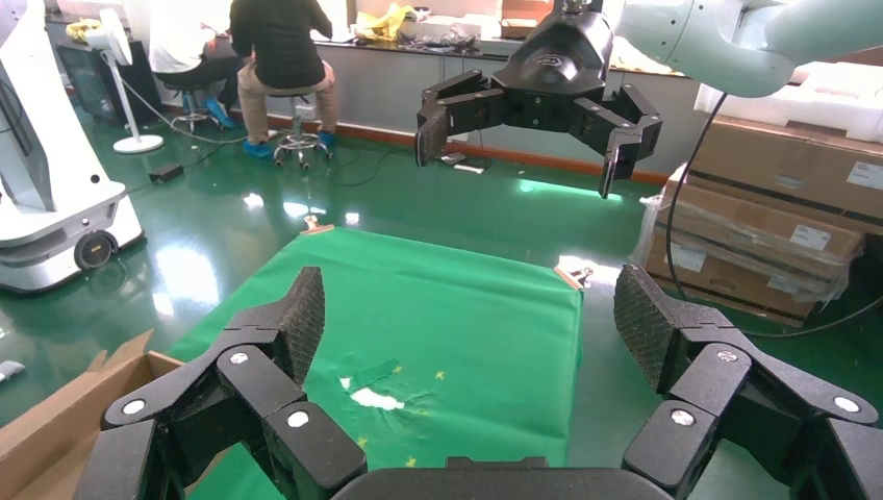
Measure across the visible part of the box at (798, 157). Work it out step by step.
True size ~ 28.6 cm
Endpoints: (784, 211), (806, 127)
Size in pixels = sqrt((806 - 784)**2 + (211 - 127)**2) = 87 px
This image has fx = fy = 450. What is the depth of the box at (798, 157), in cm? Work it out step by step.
Depth = focal length * true size / size in pixels = 450 * 28.6 / 87 = 147.9 cm
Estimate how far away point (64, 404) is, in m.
0.554
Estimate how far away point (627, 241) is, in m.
2.443
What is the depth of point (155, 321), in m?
1.890
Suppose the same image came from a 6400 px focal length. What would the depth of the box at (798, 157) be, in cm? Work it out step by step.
Depth = focal length * true size / size in pixels = 6400 * 28.6 / 87 = 2103.9 cm
